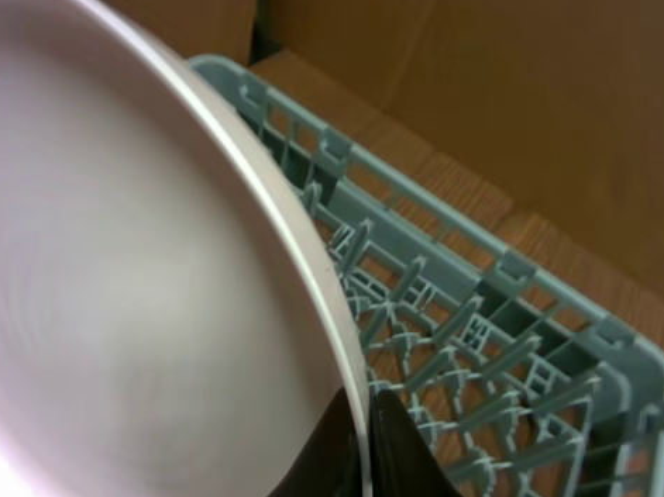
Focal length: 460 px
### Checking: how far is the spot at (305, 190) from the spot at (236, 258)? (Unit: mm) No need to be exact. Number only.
336

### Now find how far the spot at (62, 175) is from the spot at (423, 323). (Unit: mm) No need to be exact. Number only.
339

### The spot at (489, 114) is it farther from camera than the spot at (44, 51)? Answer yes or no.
Yes

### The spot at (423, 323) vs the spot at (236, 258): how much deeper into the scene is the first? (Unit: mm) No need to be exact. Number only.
306

